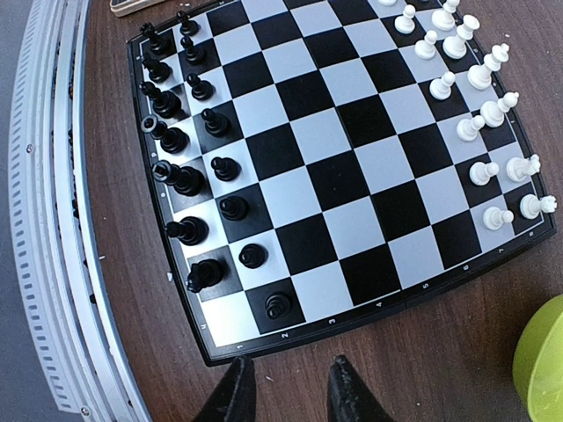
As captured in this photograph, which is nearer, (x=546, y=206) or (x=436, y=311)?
(x=546, y=206)

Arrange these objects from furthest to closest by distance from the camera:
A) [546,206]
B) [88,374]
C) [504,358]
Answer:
1. [88,374]
2. [504,358]
3. [546,206]

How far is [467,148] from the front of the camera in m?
0.18

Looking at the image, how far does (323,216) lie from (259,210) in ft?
0.13

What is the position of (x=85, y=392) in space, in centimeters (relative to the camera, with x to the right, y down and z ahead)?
(-19.5, 17.8, 20.6)

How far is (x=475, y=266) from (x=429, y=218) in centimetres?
4.9

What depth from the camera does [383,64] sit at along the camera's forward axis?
18.9cm

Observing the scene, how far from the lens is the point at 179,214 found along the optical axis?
195 mm

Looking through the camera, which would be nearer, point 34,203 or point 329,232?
point 329,232

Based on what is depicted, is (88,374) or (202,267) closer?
(202,267)

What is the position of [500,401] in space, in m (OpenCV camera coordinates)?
(0.183, 0.164, 0.172)

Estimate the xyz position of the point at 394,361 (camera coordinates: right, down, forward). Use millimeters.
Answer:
(78, 110, 187)

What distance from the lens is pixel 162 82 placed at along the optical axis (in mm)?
206

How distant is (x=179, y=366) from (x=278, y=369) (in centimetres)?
7.9

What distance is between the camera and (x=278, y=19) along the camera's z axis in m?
0.20

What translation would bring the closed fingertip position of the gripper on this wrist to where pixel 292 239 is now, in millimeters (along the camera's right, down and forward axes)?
(2, -35, 94)

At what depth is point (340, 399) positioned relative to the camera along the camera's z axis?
0.07 metres

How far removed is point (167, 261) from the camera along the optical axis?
21.1 centimetres

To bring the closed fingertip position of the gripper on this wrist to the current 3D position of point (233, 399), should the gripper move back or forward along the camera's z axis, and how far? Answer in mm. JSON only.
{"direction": "back", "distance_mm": 27}

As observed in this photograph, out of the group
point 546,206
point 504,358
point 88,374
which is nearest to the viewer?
point 546,206

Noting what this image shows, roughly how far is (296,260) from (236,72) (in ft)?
0.46

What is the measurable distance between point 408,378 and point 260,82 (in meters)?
0.24

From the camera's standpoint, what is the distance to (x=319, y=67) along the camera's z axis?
0.19 m

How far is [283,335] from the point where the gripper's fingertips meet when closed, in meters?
0.09

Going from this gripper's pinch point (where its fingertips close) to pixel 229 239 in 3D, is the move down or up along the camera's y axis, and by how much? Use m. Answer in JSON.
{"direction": "up", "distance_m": 0.035}

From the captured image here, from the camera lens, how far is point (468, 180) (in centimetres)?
17.7

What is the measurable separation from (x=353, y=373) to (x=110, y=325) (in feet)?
0.73
